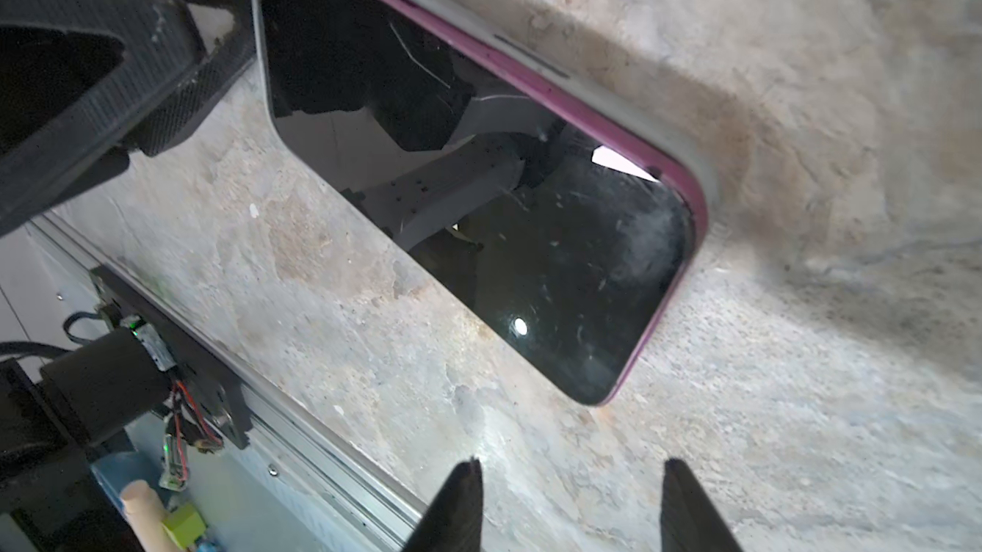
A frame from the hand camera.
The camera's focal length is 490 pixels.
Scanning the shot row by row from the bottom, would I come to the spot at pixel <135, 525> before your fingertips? yes
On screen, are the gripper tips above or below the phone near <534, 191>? below
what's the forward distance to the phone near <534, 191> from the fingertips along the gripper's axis 4.8 cm
